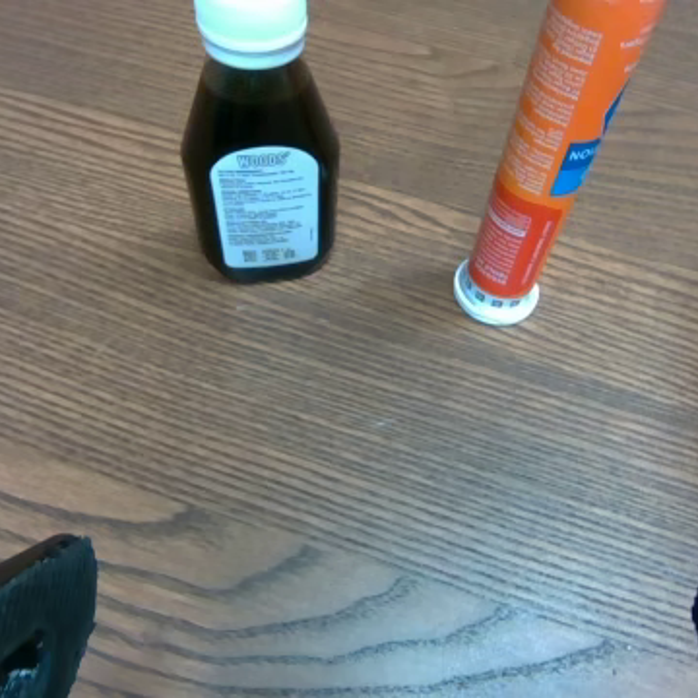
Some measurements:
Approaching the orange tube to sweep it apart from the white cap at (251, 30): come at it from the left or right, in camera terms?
left
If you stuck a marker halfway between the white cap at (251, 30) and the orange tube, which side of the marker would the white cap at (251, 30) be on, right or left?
left
